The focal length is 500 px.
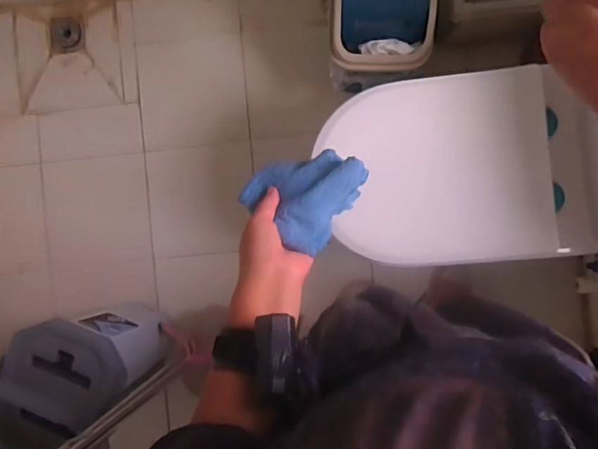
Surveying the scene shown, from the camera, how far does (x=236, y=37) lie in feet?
4.622

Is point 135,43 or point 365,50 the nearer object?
point 365,50

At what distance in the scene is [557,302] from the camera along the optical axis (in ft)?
4.271

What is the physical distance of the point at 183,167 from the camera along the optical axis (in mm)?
1412

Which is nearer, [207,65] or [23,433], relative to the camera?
[23,433]

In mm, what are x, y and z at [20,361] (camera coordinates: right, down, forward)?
(-542, 267, 979)

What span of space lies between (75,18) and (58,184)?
47.2 centimetres

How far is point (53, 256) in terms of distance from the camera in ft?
4.420

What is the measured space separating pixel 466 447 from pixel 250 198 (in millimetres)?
348

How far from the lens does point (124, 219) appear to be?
1394 mm

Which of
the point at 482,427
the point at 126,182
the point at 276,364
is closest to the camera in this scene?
the point at 482,427

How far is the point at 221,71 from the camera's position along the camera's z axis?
1411mm

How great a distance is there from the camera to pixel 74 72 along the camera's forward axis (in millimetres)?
1407

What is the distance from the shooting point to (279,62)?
139.0cm

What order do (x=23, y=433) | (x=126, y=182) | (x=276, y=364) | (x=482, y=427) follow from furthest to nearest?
(x=126, y=182)
(x=23, y=433)
(x=276, y=364)
(x=482, y=427)

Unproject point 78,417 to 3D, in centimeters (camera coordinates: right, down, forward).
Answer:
(-41.4, 36.3, 94.3)

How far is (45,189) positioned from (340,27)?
3.040 ft

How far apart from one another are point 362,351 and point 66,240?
108.3 centimetres

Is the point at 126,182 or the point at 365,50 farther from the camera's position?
the point at 126,182

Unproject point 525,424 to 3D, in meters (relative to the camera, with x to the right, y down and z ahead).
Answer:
(0.112, 0.099, 0.250)

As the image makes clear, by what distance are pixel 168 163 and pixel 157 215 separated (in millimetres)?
149

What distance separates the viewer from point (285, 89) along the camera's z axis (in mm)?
1386

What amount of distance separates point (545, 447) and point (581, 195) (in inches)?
32.57
